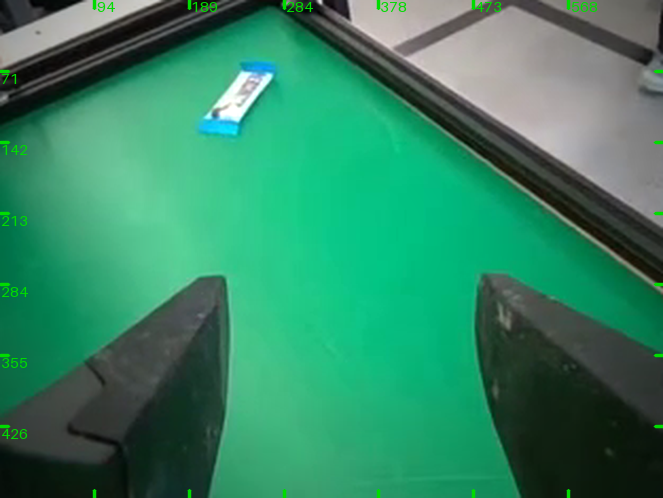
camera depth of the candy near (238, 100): 57cm
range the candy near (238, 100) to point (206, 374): 51cm
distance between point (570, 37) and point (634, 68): 23cm
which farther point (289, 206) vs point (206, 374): Point (289, 206)
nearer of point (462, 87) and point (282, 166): Point (282, 166)
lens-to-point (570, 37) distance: 203cm
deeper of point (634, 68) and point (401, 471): Point (634, 68)
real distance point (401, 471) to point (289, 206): 20cm
